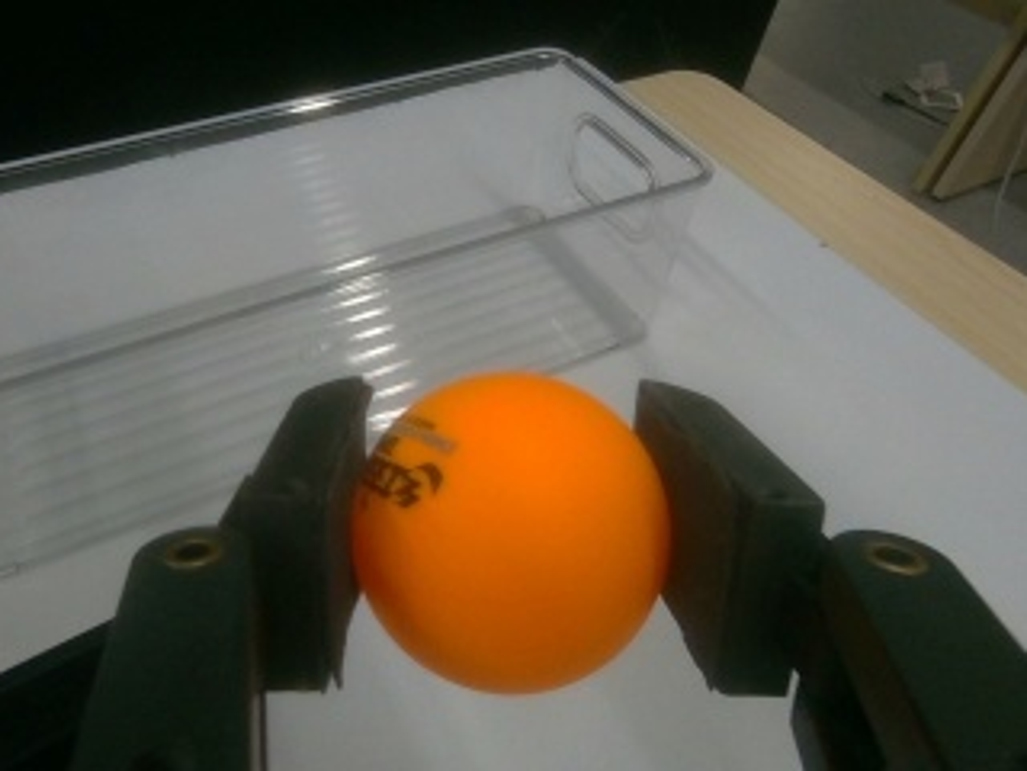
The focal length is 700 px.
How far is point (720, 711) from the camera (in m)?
0.19
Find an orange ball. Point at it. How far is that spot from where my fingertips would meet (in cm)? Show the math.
Where the fingertips would meet: pixel (490, 425), depth ≈ 11.2 cm
Orange ball: pixel (508, 515), depth ≈ 7.6 cm
Ahead = object depth − fingertip depth = 7.6 − 11.2 = -3.6 cm
Right of the fingertips ≈ -0.1 cm
Down from the fingertips ≈ 0.8 cm
Total distance = √(ahead² + right² + down²) = √((-3.6)² + (-0.1)² + 0.8²) = 3.7 cm
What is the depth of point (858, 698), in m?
0.06
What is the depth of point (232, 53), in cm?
110.2
